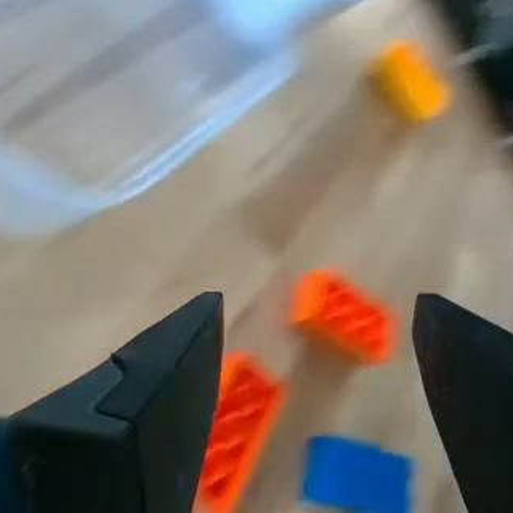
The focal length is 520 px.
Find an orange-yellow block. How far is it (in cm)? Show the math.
Pixel: (417, 88)
Endpoints: (385, 50), (437, 114)
Apparent size = √((437 - 385)² + (114 - 50)²) = 82 px
Real size ≈ 6.9 cm
Distance = focal length · real size / apparent size = 520 · 6.9 / 82 = 43.8 cm
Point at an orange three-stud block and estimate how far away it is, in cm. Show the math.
Pixel: (335, 311)
Endpoints: (295, 287), (392, 340)
Apparent size = √((392 - 295)² + (340 - 287)²) = 111 px
Real size ≈ 6.8 cm
Distance = focal length · real size / apparent size = 520 · 6.8 / 111 = 31.9 cm
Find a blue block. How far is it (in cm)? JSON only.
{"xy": [358, 475], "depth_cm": 26.9}
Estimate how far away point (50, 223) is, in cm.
22.5
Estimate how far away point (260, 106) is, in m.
0.33
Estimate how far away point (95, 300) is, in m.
0.23
